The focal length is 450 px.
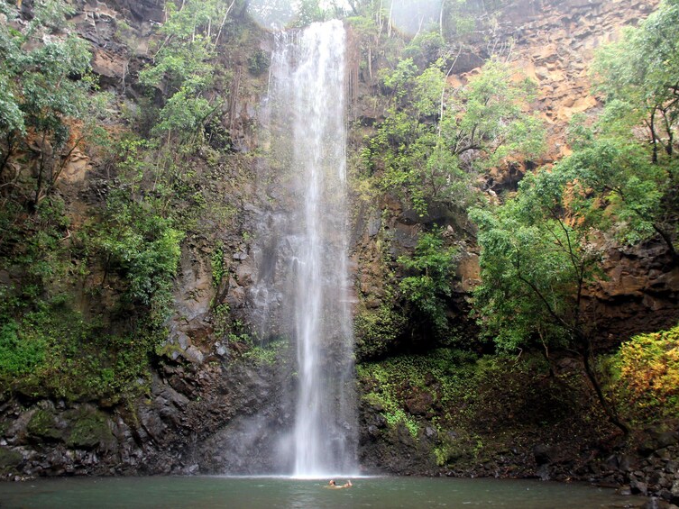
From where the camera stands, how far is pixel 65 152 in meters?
15.0

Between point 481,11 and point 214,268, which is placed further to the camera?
point 481,11

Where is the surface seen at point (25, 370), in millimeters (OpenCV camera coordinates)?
(-8079, 2994, 11449)

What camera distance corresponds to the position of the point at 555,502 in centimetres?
885

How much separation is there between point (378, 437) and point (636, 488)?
6.81 m

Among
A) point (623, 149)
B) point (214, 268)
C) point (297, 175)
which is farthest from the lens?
point (297, 175)

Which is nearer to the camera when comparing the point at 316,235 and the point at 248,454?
the point at 248,454

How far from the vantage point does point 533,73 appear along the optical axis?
21.8 meters

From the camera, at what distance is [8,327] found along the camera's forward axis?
11845 mm

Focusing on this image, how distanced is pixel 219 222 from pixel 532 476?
43.1 feet

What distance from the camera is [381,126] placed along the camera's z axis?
2114cm

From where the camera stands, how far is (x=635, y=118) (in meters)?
13.5

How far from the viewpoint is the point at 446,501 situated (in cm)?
897

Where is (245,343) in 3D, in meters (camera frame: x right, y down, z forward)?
(-3.17, 3.01, 15.12)

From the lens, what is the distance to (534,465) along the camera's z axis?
12888mm

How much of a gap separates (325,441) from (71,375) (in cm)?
760

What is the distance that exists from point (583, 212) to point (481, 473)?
26.2ft

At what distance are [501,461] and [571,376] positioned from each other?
342 cm

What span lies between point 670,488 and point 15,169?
1850 cm

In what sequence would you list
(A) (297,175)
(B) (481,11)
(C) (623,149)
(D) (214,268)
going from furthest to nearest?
(B) (481,11)
(A) (297,175)
(D) (214,268)
(C) (623,149)

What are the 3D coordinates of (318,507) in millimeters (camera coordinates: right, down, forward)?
(-374, 4551, 8059)

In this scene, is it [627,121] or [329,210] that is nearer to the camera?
[627,121]

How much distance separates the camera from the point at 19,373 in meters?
11.3
